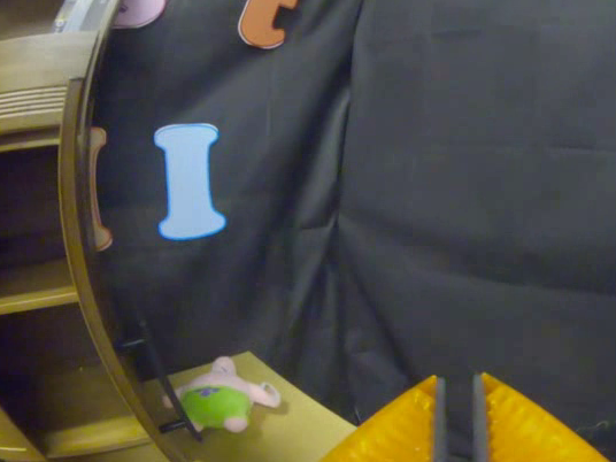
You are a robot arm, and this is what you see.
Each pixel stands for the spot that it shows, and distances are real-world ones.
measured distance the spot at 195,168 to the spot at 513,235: 80.7 cm
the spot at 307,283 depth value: 118.4 cm
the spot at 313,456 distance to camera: 54.7 cm
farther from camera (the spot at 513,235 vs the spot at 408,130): the spot at 408,130
